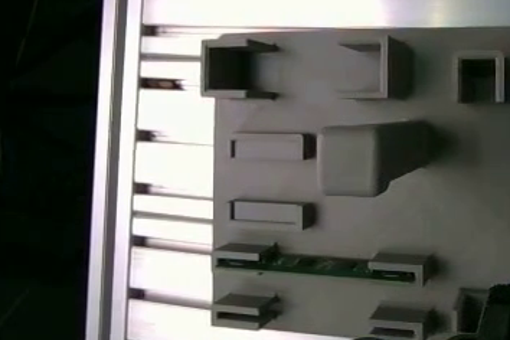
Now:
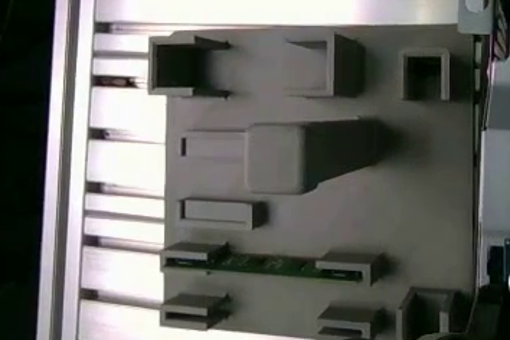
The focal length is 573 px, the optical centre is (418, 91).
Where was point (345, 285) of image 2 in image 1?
[396, 286]
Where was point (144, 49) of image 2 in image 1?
[194, 52]
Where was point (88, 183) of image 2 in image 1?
[136, 184]
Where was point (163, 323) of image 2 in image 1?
[214, 323]
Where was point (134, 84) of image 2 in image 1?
[180, 86]
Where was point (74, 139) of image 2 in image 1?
[121, 140]
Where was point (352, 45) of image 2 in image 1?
[401, 47]
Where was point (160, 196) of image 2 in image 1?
[209, 197]
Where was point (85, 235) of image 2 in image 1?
[133, 235]
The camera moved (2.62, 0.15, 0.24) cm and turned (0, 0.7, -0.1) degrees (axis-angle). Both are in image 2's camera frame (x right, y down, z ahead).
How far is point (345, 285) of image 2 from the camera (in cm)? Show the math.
Same point in image 1: (396, 286)
Lens distortion: small
Without the rotation = (396, 286) rotated by (0, -0.7, 0.1) degrees = (389, 286)
Parallax in x = 389 − 345 = 44 px
Pixels from centre = 389 − 418 = -29 px
Depth = (focal length × move right − pixels from centre × move ahead) / parallax = (573 × 2.62 − (-29) × 0.24) / 44 = (1501.26 − (-6.96)) / 44 = 1508.22 / 44 = 34.3 cm
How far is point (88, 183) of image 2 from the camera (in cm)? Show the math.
Same point in image 1: (136, 184)
Lens distortion: small
Without the rotation = (136, 184) rotated by (0, -0.7, 0.1) degrees = (127, 184)
Parallax in x = 127 − 88 = 39 px
Pixels from centre = 127 − 418 = -291 px
Depth = (focal length × move right − pixels from centre × move ahead) / parallax = (573 × 2.62 − (-291) × 0.24) / 39 = (1501.26 − (-69.84)) / 39 = 1571.1 / 39 = 40.3 cm
